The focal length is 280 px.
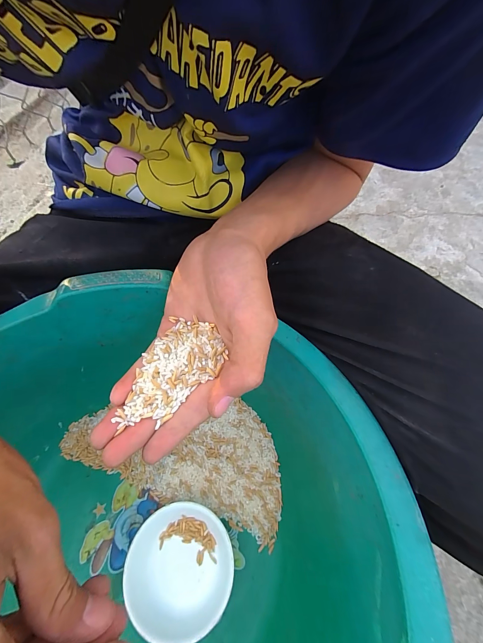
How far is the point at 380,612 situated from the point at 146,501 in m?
0.211

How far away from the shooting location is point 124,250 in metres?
0.312

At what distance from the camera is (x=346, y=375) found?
0.629 ft

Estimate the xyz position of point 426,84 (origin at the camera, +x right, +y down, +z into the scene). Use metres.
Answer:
(0.119, -0.153, 0.186)

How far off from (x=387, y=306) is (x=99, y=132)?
1.113 feet

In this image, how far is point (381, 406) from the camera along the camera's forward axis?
0.170 metres

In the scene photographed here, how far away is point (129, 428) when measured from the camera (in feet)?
0.542

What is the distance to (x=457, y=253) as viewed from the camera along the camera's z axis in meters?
0.663

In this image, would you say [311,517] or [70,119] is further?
[70,119]

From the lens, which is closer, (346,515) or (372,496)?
(372,496)

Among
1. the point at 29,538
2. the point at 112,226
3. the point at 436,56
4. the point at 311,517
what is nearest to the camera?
the point at 29,538

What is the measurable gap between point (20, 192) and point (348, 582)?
76.6cm

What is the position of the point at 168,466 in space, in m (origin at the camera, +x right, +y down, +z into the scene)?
(-0.077, 0.151, 0.286)

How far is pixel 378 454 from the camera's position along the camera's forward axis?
0.536ft

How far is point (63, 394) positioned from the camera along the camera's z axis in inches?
11.03

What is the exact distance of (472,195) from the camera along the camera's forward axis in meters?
0.752

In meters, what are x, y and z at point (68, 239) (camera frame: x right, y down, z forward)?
(-0.200, -0.095, 0.312)

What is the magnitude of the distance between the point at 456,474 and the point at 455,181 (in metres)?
0.894

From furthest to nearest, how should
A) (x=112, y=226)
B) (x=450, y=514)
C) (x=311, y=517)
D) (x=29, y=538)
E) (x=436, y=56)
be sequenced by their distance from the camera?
(x=112, y=226) > (x=311, y=517) > (x=436, y=56) > (x=450, y=514) > (x=29, y=538)

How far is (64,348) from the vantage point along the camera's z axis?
255 mm

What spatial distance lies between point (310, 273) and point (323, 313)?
4.1 cm

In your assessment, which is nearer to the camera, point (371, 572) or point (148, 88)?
point (371, 572)

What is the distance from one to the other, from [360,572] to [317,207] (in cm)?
27.0
